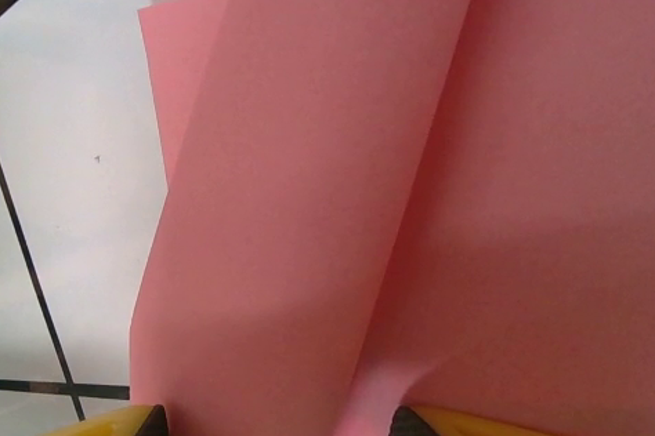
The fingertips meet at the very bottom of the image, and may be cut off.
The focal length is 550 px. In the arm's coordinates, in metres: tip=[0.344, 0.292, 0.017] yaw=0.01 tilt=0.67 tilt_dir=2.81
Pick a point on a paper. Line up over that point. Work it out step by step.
Paper: at (546, 302)
Where the gripper would land: (289, 428)
Gap right in the image ≈ 0.035 m
Gap up in the image ≈ 0.029 m
Image right, in the arm's axes = (cos(yaw), sin(yaw)) = (cos(0.01), sin(0.01)) = (1.000, 0.010)
Image up, in the arm's axes = (-sin(yaw), cos(yaw)) = (-0.010, 1.000)
Move = gap right × image right + gap up × image up = 0.035 × (1.000, 0.010) + 0.029 × (-0.010, 1.000) = (0.035, 0.029) m
New position = tip + move = (0.344, 0.292) + (0.035, 0.029) = (0.379, 0.321) m
Length of the move = √(0.035² + 0.029²) = 0.045 m
Lined up already (within 0.02 m)? 0.045 ≥ 0.02, so no
